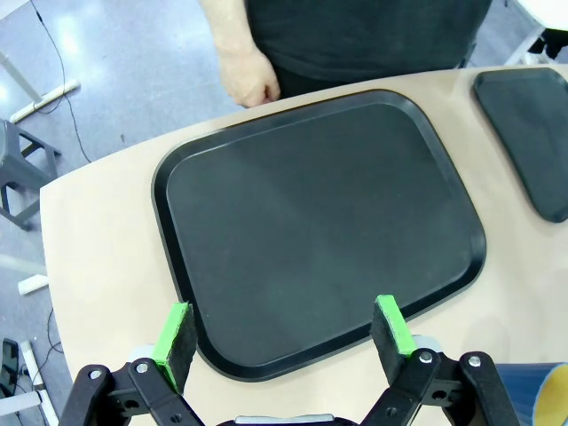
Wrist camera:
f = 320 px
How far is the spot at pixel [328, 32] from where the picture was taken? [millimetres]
about 357 millimetres
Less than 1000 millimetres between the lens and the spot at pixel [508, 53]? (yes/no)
no
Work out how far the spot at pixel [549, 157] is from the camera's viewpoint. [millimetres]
about 391 millimetres
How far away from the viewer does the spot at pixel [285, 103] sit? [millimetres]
about 370 millimetres
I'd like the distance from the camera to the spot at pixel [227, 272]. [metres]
about 0.315 metres
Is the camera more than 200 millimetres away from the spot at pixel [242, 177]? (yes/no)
yes
